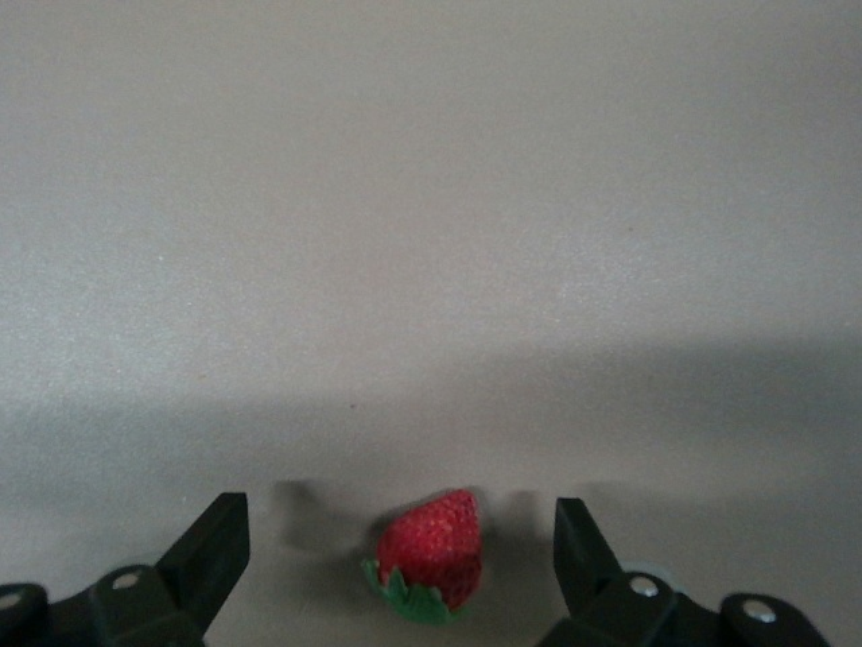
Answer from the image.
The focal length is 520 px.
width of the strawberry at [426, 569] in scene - 31 millimetres
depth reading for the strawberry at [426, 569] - 147 millimetres
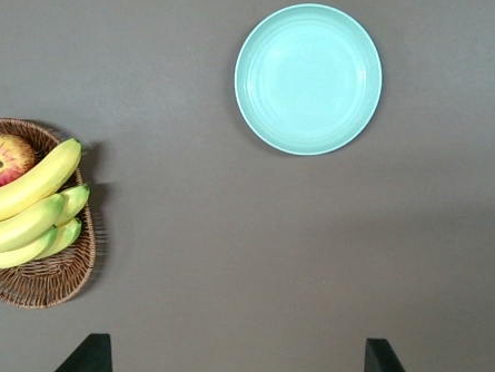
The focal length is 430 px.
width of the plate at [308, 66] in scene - 198 millimetres
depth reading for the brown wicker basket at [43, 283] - 650 millimetres
